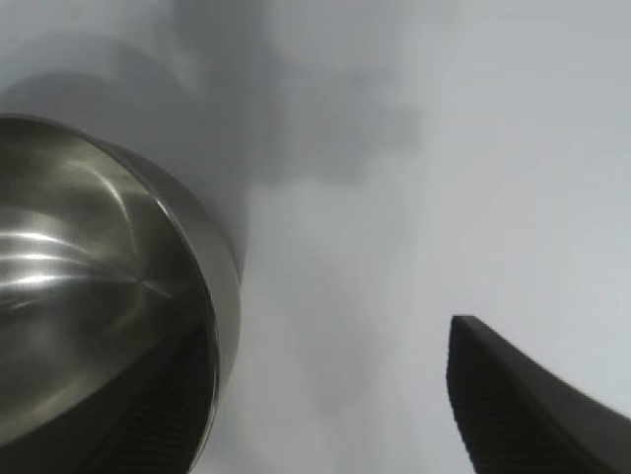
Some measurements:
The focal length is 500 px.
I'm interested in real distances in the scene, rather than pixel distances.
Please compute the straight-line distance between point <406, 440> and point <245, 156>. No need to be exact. 8 in.
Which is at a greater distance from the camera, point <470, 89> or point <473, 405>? Point <470, 89>.
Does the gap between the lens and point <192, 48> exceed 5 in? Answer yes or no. Yes.
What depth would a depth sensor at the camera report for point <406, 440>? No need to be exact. 12 in.
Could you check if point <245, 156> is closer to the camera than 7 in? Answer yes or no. No.
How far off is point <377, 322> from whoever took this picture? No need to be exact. 12 in.
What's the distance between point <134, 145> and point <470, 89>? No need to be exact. 8 in.
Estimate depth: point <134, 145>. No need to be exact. 13 in.
